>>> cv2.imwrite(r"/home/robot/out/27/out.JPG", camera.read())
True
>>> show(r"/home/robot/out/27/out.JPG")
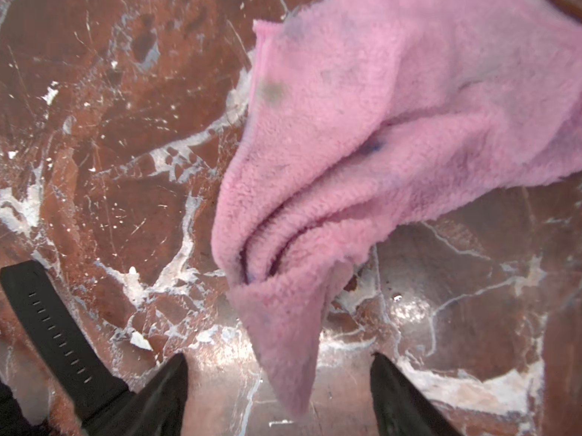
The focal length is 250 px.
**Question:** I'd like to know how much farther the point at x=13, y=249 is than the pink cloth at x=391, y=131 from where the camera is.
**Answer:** 6.9 cm

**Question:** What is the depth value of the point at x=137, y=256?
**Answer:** 15.4 cm

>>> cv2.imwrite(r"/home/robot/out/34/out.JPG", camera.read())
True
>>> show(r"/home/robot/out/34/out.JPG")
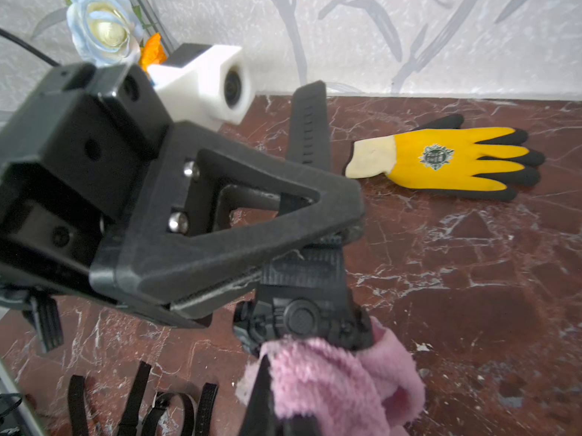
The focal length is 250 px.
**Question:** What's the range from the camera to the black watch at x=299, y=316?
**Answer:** 8.1 cm

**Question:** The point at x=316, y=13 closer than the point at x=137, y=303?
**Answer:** no

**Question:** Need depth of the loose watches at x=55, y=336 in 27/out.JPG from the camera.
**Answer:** 14.7 cm

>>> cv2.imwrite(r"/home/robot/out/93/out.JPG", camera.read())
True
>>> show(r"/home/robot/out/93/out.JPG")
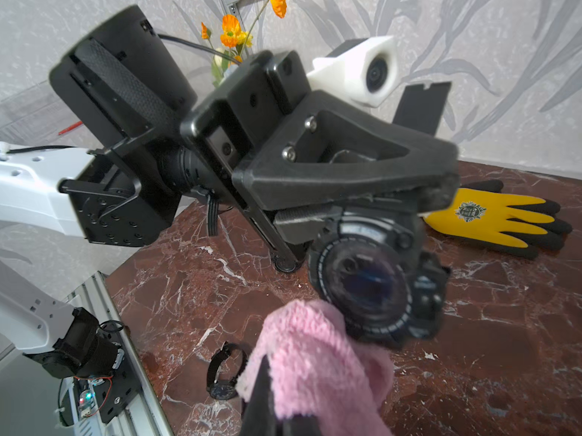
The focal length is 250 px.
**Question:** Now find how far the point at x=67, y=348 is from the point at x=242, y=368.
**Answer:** 27.0 cm

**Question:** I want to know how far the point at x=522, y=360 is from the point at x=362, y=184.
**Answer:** 37.8 cm

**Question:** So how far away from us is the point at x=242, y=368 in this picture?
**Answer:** 39.2 cm

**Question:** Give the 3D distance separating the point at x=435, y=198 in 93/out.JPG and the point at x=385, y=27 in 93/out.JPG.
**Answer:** 58.7 cm

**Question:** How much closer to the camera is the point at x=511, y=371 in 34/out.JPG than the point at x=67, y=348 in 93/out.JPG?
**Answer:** 11.2 cm

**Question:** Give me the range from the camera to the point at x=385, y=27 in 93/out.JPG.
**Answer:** 53.9 cm

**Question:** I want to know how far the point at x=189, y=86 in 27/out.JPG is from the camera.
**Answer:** 14.1 cm

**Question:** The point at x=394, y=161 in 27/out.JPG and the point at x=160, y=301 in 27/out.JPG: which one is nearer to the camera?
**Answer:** the point at x=394, y=161 in 27/out.JPG

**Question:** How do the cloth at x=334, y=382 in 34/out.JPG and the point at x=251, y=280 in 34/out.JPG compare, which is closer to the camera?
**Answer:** the cloth at x=334, y=382 in 34/out.JPG

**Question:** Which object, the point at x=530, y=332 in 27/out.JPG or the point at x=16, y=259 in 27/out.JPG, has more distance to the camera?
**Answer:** the point at x=16, y=259 in 27/out.JPG

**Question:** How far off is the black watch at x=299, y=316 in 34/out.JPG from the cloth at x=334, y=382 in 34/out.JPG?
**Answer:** 1.9 cm

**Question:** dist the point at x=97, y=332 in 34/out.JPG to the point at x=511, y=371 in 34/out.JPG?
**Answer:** 55.6 cm

